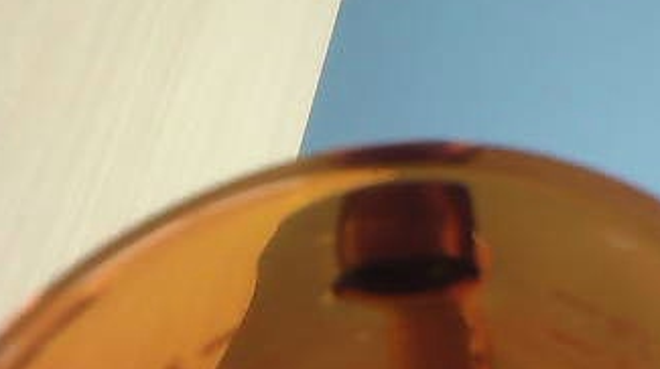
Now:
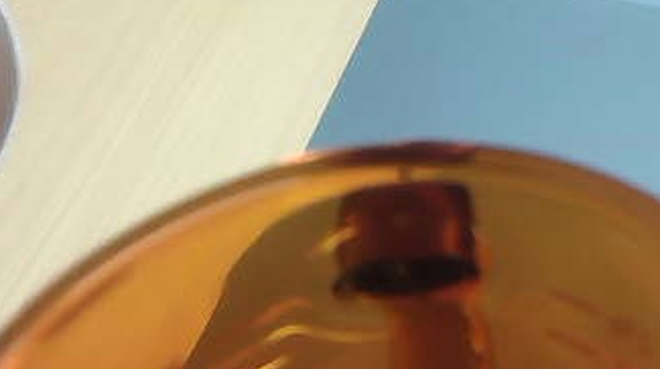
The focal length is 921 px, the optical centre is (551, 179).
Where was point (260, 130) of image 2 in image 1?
[249, 131]
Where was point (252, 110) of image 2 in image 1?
[237, 112]
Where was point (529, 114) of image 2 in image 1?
[517, 75]
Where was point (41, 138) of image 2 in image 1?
[28, 172]
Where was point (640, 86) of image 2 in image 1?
[623, 27]
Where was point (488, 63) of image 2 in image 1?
[468, 32]
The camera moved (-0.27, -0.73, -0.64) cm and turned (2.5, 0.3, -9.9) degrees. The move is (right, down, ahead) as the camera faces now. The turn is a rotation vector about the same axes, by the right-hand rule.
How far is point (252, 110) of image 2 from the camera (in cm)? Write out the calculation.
Same point in image 1: (237, 112)
Lens distortion: small
Corrected for the turn = (237, 112) rotated by (-2.5, -0.3, 9.9) degrees = (245, 99)
Parallax in y = 99 - 110 = -11 px
Pixels from centre = 99 - 179 = -80 px
Depth = (focal length * move down - pixels from centre * move ahead) / parallax = (921 * (-0.73) - (-80) * (-0.64)) / (-11) = (-672.33 - 51.2) / (-11) = -723.53 / (-11) = 65.8 cm
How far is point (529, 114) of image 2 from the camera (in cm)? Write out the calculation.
Same point in image 1: (517, 75)
Lens distortion: small
Corrected for the turn = (517, 75) rotated by (-2.5, -0.3, 9.9) degrees = (527, 111)
Parallax in y = 111 - 114 = -3 px, too small to triangulate
Estimated depth: about 215.3 cm
